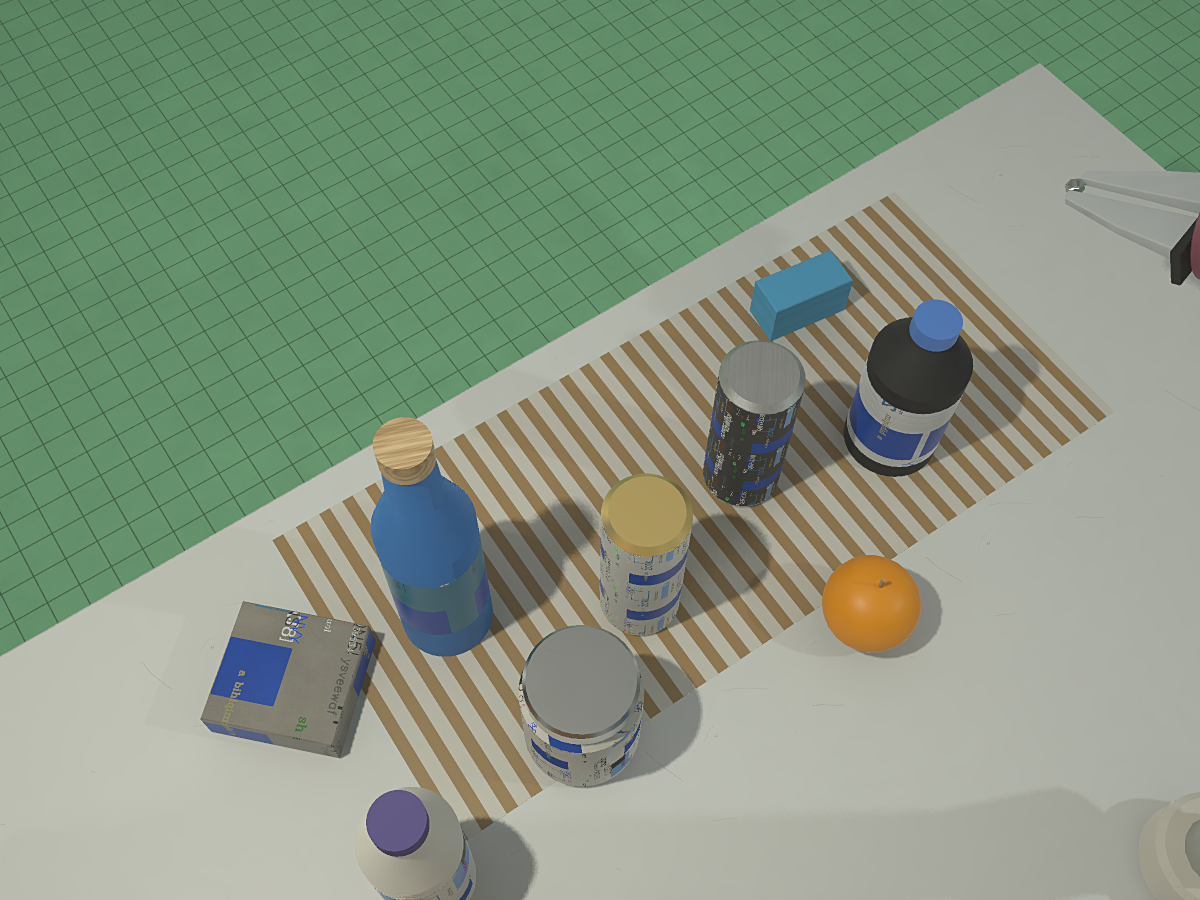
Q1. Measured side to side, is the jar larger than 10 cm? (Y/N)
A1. N

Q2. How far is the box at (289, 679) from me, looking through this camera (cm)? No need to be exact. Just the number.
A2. 79

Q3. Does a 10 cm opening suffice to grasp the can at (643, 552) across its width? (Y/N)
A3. Y

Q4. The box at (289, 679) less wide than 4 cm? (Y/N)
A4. N

